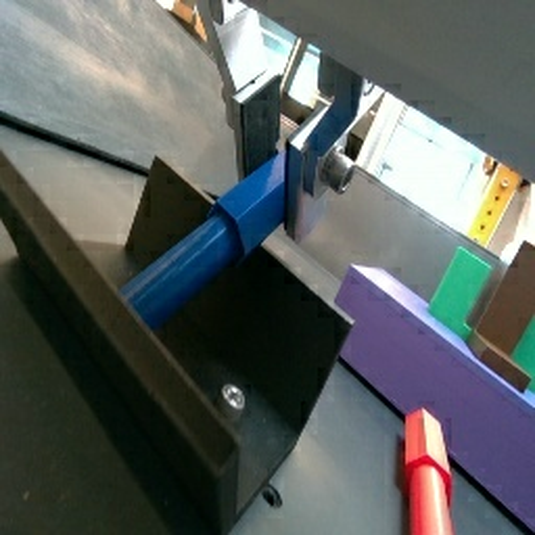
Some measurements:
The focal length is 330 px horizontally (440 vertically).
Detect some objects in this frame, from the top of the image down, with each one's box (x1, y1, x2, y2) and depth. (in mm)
1. black metal bracket: [0, 153, 349, 533]; 143 mm
2. yellow perforated metal bar: [468, 163, 520, 247]; 512 mm
3. brown block: [476, 242, 535, 355]; 275 mm
4. green block: [428, 247, 491, 341]; 300 mm
5. purple rectangular block: [336, 265, 535, 531]; 232 mm
6. green block: [512, 318, 535, 391]; 279 mm
7. brown block: [468, 334, 531, 393]; 227 mm
8. red plastic peg: [405, 410, 453, 535]; 154 mm

